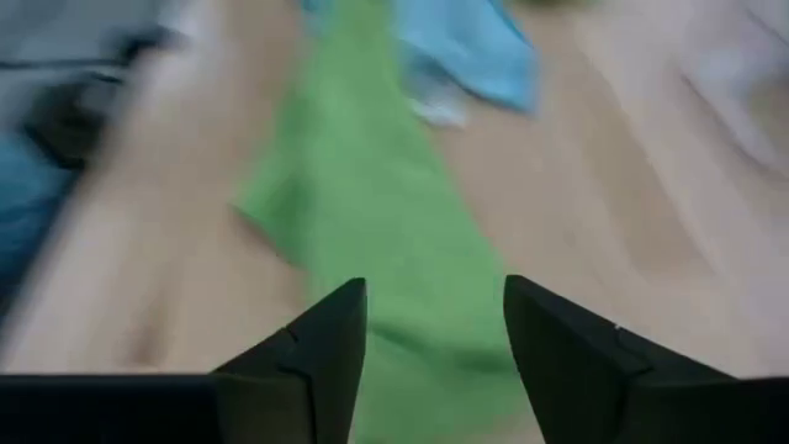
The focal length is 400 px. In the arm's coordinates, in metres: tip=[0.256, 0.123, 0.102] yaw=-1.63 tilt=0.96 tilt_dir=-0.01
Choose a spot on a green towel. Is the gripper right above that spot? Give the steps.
Green towel: at (351, 201)
Where the gripper would land: (431, 387)
Gap right in the picture ≈ -0.049 m
Gap up in the picture ≈ 0.120 m
Picture right, in the arm's axes = (cos(yaw), sin(yaw)) = (cos(-1.63), sin(-1.63)) = (-0.059, -0.998)
Picture up, in the arm's axes = (-sin(yaw), cos(yaw)) = (0.998, -0.059)
Move = gap right × picture right + gap up × picture up = -0.049 × (-0.059, -0.998) + 0.120 × (0.998, -0.059) = (0.123, 0.042) m
New position = tip + move = (0.256, 0.123) + (0.123, 0.042) = (0.379, 0.165) m
Length of the move = √(0.123² + 0.042²) = 0.130 m
Lined up (within 0.02 m)? 0.130 ≥ 0.02, so no
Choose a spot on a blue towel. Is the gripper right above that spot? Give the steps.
Blue towel: at (466, 47)
Where the gripper would land: (431, 387)
Gap right in the picture ≈ 0.044 m
Gap up in the picture ≈ 0.279 m
Picture right, in the arm's axes = (cos(yaw), sin(yaw)) = (cos(-1.63), sin(-1.63)) = (-0.059, -0.998)
Picture up, in the arm's axes = (-sin(yaw), cos(yaw)) = (0.998, -0.059)
Move = gap right × picture right + gap up × picture up = 0.044 × (-0.059, -0.998) + 0.279 × (0.998, -0.059) = (0.276, -0.060) m
New position = tip + move = (0.256, 0.123) + (0.276, -0.060) = (0.532, 0.063) m
Length of the move = √(0.276² + (-0.060)²) = 0.282 m
Lined up (within 0.02 m)? 0.282 ≥ 0.02, so no
